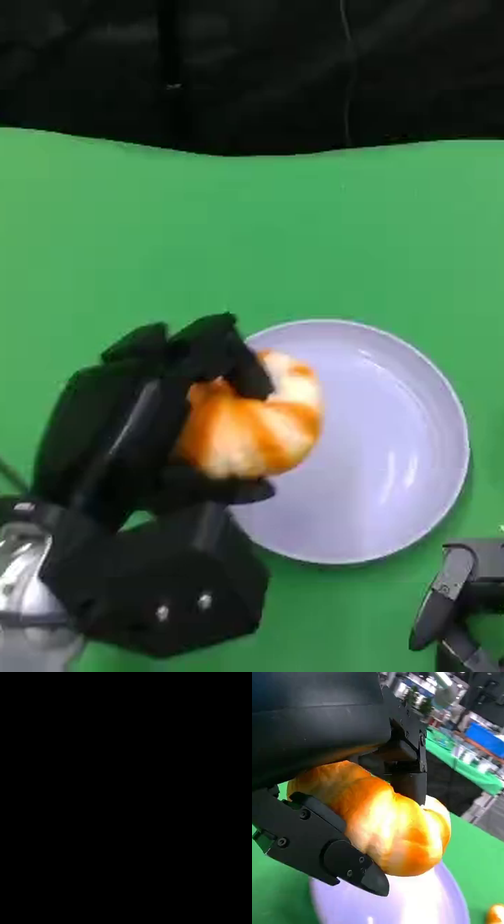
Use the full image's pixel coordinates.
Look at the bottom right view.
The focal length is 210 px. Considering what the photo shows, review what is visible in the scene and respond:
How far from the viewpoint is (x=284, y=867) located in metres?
0.217

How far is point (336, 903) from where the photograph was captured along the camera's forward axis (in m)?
0.204

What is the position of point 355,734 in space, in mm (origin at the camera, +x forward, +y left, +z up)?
(73, 8, 22)

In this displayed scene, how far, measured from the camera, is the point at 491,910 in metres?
0.268

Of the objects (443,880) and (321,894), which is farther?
(443,880)

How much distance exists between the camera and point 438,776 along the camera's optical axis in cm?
97.1

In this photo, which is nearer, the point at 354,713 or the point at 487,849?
the point at 354,713

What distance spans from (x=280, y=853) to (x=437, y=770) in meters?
0.952

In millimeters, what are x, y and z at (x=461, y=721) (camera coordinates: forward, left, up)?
(2388, -991, 922)

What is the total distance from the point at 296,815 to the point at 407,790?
77 millimetres

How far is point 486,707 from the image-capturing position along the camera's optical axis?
7.164 ft

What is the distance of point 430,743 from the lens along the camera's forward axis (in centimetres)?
92.7

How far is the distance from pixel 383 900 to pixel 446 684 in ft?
5.245

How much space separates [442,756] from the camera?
0.938 metres

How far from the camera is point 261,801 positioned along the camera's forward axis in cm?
7.3

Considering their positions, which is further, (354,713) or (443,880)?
(443,880)

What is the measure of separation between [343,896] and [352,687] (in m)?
0.202

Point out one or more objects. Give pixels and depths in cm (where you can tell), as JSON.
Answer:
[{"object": "plate", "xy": [397, 905], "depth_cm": 23.5}, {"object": "roll", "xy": [382, 824]}]
